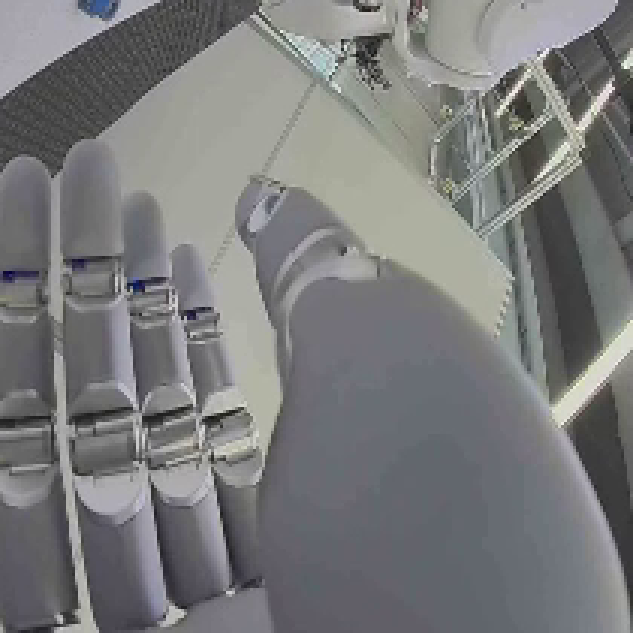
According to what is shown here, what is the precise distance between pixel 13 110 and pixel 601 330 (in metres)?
3.085

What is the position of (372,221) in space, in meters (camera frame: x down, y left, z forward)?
(-0.268, -0.196, 1.415)

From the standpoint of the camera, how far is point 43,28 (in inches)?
7.51

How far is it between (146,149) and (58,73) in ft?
3.359

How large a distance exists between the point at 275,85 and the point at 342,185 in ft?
1.153

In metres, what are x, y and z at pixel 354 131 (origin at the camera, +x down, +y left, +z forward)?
(-0.516, -0.131, 1.363)

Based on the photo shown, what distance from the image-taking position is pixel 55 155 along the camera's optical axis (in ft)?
1.049

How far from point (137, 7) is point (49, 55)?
0.347 feet

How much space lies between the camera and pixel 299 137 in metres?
1.329

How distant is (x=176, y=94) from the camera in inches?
46.68

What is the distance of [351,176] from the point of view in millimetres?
1384

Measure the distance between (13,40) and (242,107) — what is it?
117.3 cm

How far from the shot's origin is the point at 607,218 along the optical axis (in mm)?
2696

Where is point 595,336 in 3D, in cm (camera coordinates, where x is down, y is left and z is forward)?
(8.7, -192.7, 244.0)

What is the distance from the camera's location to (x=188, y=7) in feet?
1.322

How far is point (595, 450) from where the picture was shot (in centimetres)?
214.0

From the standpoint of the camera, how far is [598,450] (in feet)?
6.982
